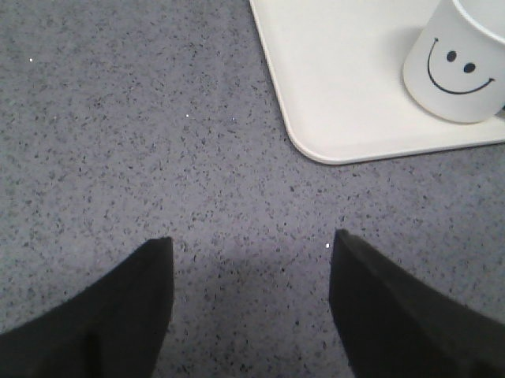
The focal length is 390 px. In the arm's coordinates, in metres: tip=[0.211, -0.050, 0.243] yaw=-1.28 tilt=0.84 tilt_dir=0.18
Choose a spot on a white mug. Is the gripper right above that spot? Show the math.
White mug: pixel (454, 63)
Spot straight below the gripper: (217, 327)
Offset right in the picture ≈ 0.152 m
Offset up in the picture ≈ 0.175 m
Picture right, in the arm's axes = (cos(yaw), sin(yaw)) = (cos(-1.28), sin(-1.28)) = (0.287, -0.958)
Picture up, in the arm's axes = (-sin(yaw), cos(yaw)) = (0.958, 0.287)
Move = offset right × picture right + offset up × picture up = 0.152 × (0.287, -0.958) + 0.175 × (0.958, 0.287) = (0.211, -0.095) m
Goal = tip + move = (0.211, -0.050) + (0.211, -0.095) = (0.422, -0.145) m
Distance to move = √(0.211² + (-0.095)²) = 0.231 m
Lined up (within 0.02 m)? 0.231 ≥ 0.02, so no
